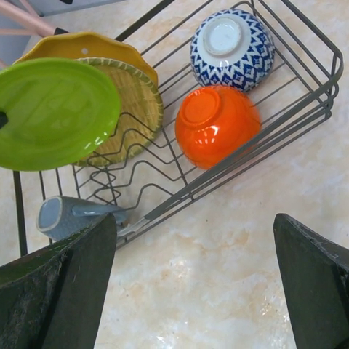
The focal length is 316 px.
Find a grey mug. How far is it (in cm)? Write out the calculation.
Position in the image: (73, 214)
Endpoints: (37, 222), (117, 206)
Span in pixels = √((117 - 37)² + (222 - 206)²) = 82 px
True span ≈ 9.3 cm
Depth = focal length × true span / span in pixels = 316 × 9.3 / 82 = 35.8 cm
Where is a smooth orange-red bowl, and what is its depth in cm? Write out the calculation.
Position in the image: (217, 125)
Endpoints: (179, 146), (246, 97)
Span in pixels = √((246 - 179)² + (146 - 97)²) = 83 px
True span ≈ 10.0 cm
Depth = focal length × true span / span in pixels = 316 × 10.0 / 83 = 38.1 cm
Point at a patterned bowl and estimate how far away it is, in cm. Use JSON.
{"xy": [232, 49], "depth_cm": 37.8}
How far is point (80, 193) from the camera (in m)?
0.518
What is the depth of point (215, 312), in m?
0.359
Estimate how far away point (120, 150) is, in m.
0.469
